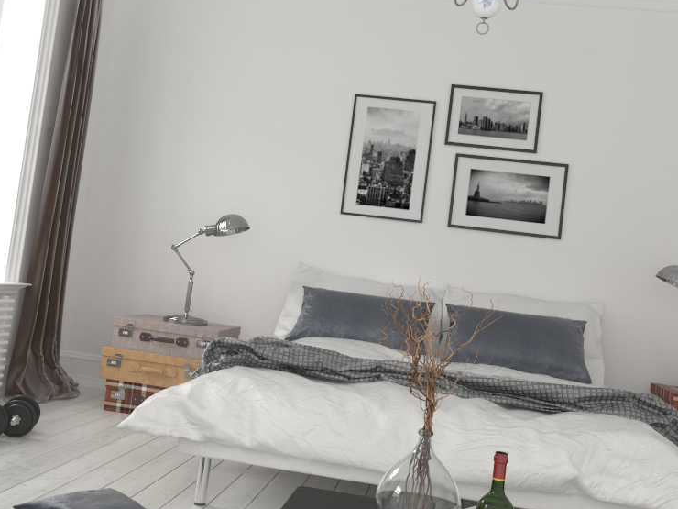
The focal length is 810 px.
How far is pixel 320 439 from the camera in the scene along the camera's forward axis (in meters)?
2.99

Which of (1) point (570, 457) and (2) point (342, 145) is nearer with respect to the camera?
(1) point (570, 457)

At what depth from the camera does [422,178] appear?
5335mm

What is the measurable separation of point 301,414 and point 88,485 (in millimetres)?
961

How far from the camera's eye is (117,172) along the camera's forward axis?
5625mm

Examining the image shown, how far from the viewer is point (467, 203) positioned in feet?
17.3

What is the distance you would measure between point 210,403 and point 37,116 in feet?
8.65

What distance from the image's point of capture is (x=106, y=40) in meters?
5.65

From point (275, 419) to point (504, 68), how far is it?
10.5ft

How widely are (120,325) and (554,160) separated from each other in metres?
2.91

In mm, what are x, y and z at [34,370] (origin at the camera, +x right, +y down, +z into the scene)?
(-1850, 705, 4951)

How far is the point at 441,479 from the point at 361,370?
1.52 metres

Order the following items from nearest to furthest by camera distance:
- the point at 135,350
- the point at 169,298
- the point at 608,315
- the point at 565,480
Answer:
the point at 565,480 → the point at 135,350 → the point at 608,315 → the point at 169,298

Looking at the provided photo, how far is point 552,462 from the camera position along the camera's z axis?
2.86m

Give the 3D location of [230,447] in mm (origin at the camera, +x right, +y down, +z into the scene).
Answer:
(-413, 730, 3116)

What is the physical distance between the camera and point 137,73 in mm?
5640

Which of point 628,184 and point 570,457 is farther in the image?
point 628,184

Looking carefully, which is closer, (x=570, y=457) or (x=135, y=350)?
(x=570, y=457)

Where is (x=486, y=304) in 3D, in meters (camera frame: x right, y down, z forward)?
(0.90, 0.30, 4.95)

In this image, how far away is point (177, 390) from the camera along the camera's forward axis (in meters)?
3.15

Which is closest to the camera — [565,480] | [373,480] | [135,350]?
[565,480]

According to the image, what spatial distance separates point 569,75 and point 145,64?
9.46 ft

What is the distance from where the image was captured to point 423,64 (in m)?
5.37
